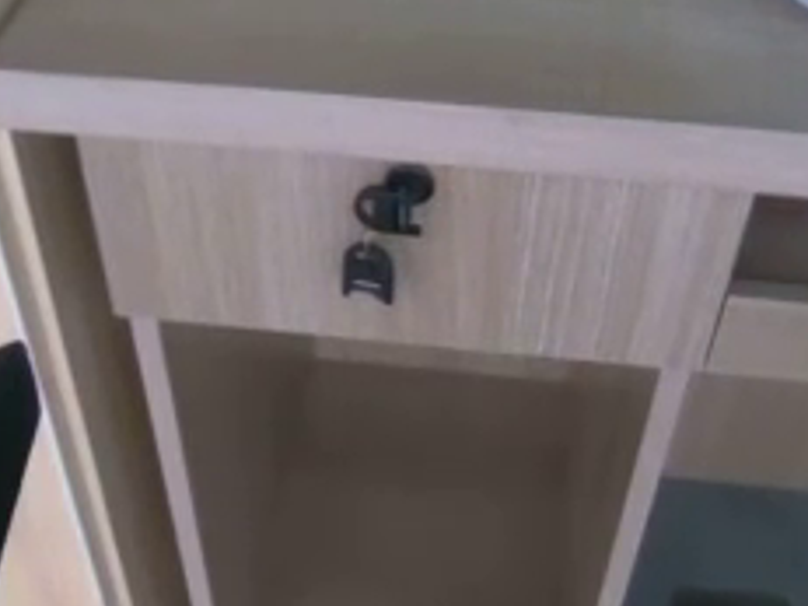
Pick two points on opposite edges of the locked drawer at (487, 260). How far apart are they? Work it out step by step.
Real size: about 28.4 cm
Opposite edges: (99, 228), (727, 281)
Apparent size = sqrt((727 - 99)^2 + (281 - 228)^2) = 630 px
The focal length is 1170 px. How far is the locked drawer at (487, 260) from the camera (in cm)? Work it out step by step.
Distance = focal length * real size / apparent size = 1170 * 28.4 / 630 = 52.7 cm
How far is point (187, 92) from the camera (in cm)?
46.3
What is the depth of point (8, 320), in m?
0.566
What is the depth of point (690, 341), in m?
0.545
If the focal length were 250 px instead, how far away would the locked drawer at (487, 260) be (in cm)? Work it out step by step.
Distance = focal length * real size / apparent size = 250 * 28.4 / 630 = 11.3 cm
